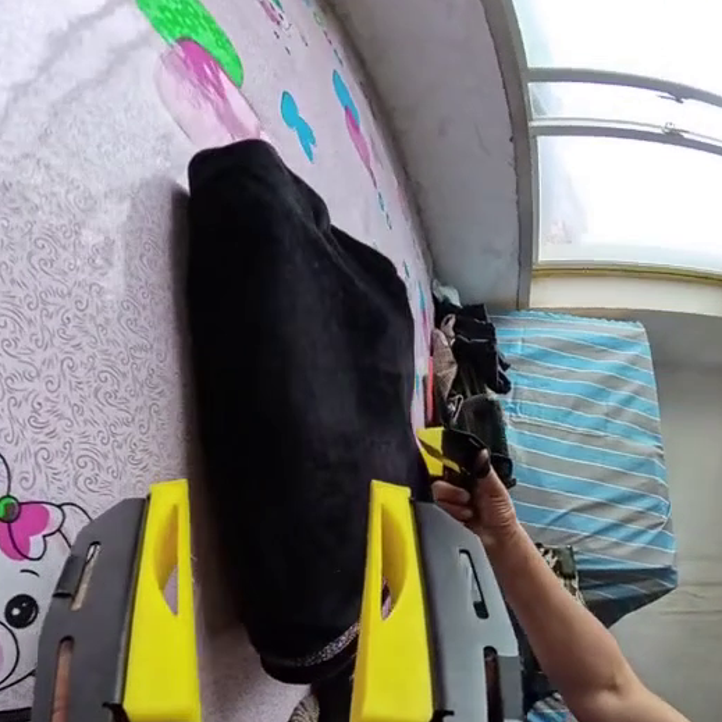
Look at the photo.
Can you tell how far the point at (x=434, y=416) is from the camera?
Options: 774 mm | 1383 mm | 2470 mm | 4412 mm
1383 mm
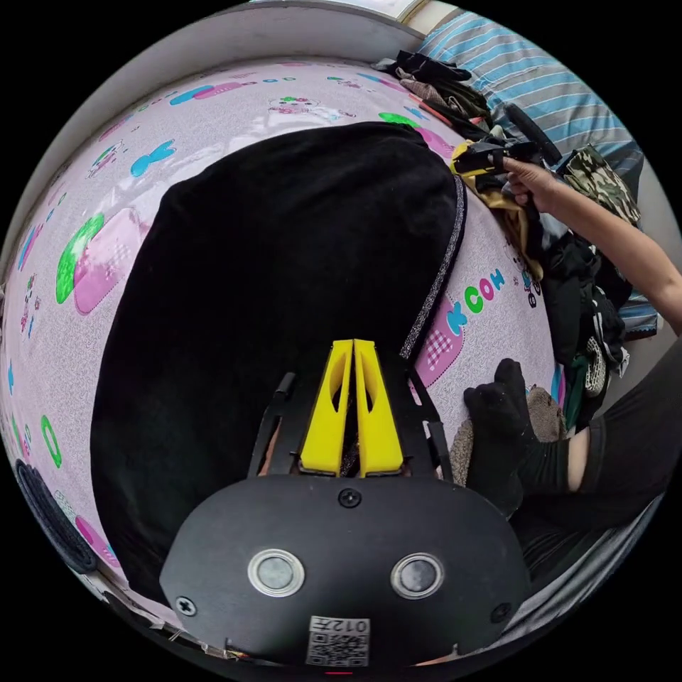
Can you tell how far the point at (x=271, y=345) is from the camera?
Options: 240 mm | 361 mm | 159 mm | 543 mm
159 mm
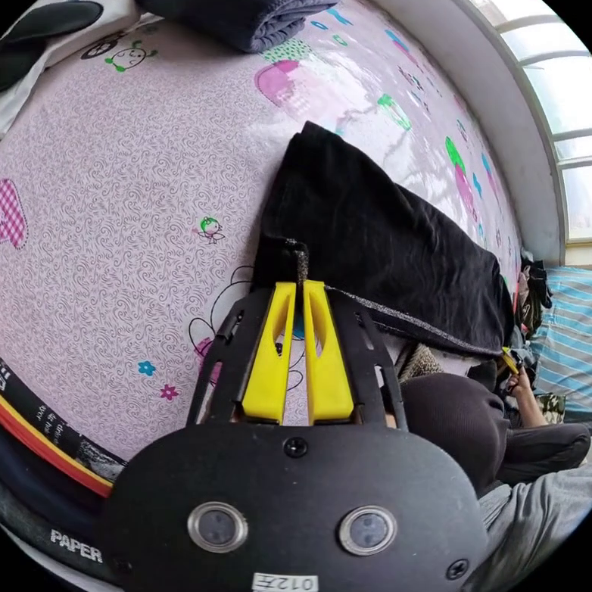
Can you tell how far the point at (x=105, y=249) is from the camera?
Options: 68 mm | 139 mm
139 mm
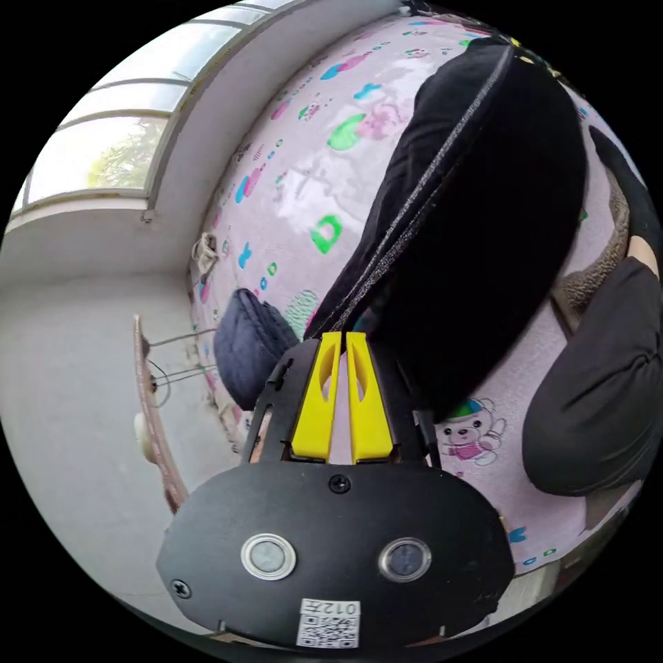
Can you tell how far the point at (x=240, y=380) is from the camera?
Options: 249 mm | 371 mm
371 mm
